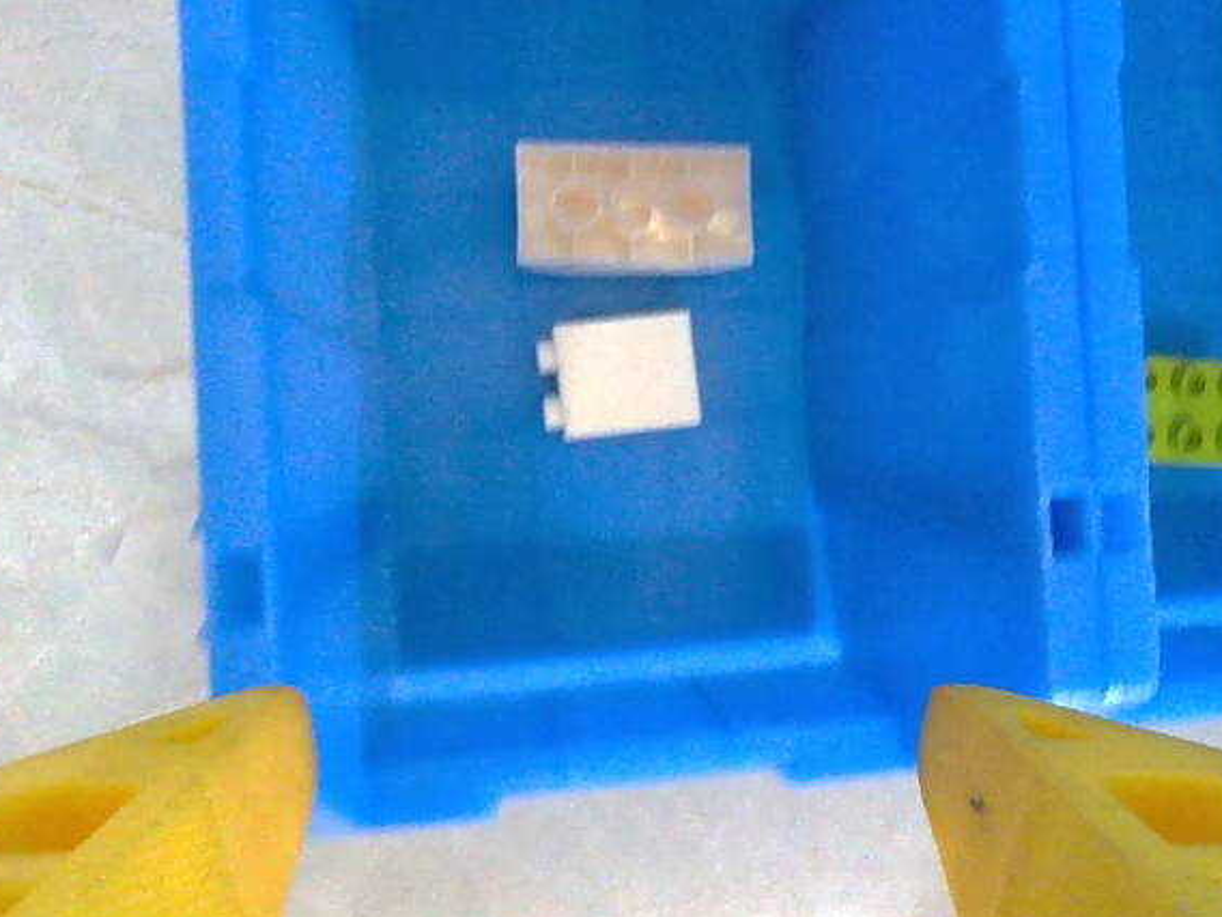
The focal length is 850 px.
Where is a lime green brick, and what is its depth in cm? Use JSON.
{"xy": [1201, 412], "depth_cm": 25.0}
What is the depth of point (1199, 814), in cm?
7.0
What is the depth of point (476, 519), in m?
0.24
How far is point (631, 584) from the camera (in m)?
0.25
